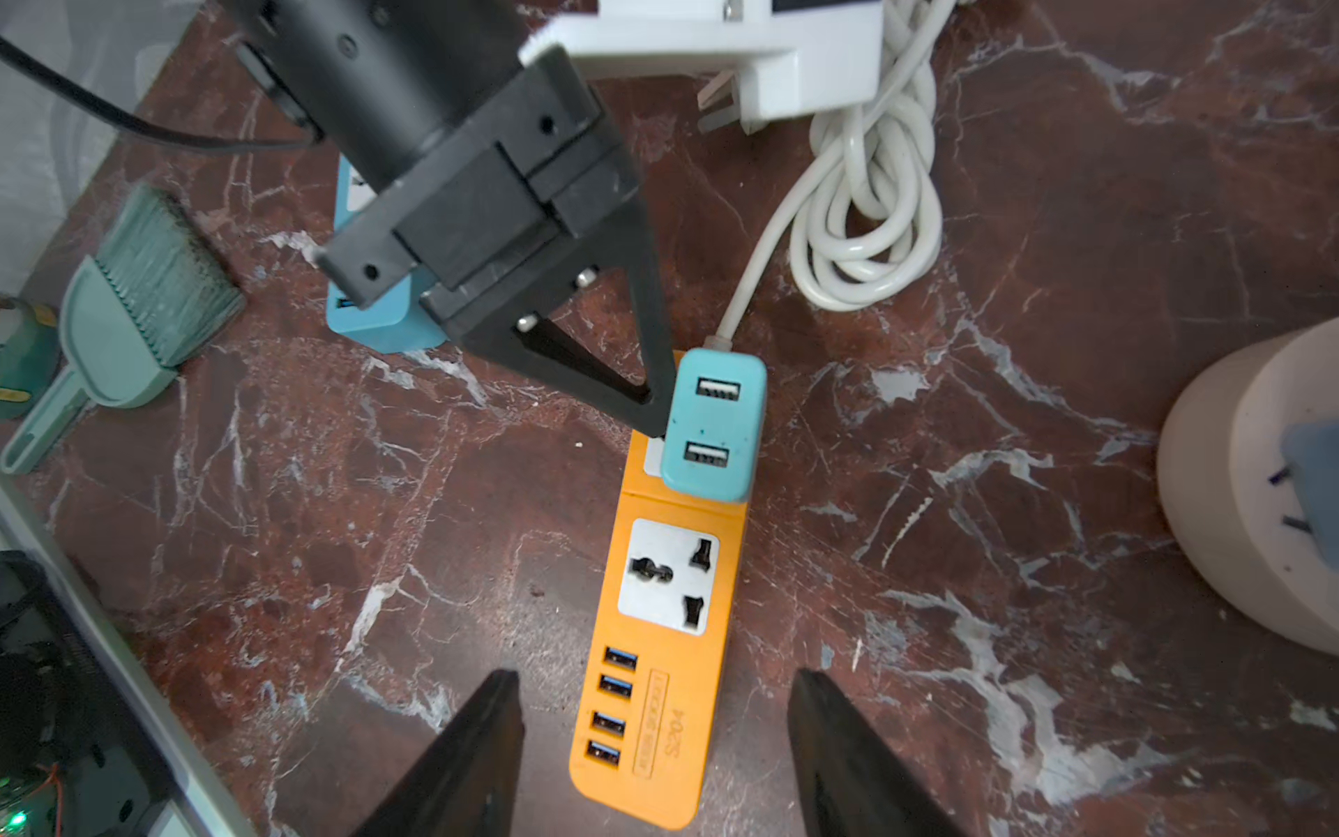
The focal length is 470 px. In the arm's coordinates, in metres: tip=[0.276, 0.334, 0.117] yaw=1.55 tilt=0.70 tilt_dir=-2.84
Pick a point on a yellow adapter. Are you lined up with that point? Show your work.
Yellow adapter: pixel (662, 620)
Going straight down, the gripper lands at: (711, 617)
Offset right in the image: about -0.018 m
Offset up in the image: about -0.002 m
Image right, in the arm's axes = (cos(yaw), sin(yaw)) = (cos(1.55), sin(1.55)) = (0.021, 1.000)
Image up, in the arm's axes = (-sin(yaw), cos(yaw)) = (-1.000, 0.021)
Move = offset right * image right + offset up * image up = -0.018 * (0.021, 1.000) + (-0.002) * (-1.000, 0.021) = (0.002, -0.018) m
Goal = tip + move = (0.276, 0.334) + (0.002, -0.018) = (0.278, 0.316) m
Length of the move = sqrt(0.002^2 + (-0.018)^2) = 0.018 m
Lined up (within 0.02 m)? 0.018 < 0.02, so yes
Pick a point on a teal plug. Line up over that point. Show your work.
Teal plug: pixel (713, 434)
Going straight down, the gripper lands at: (711, 617)
Offset right in the image: about 0.008 m
Offset up in the image: about 0.054 m
Image right, in the arm's axes = (cos(yaw), sin(yaw)) = (cos(1.55), sin(1.55)) = (0.021, 1.000)
Image up, in the arm's axes = (-sin(yaw), cos(yaw)) = (-1.000, 0.021)
Move = offset right * image right + offset up * image up = 0.008 * (0.021, 1.000) + 0.054 * (-1.000, 0.021) = (-0.054, 0.009) m
Goal = tip + move = (0.276, 0.334) + (-0.054, 0.009) = (0.222, 0.343) m
Length of the move = sqrt((-0.054)^2 + 0.009^2) = 0.055 m
Already lined up (within 0.02 m)? 0.055 >= 0.02, so no
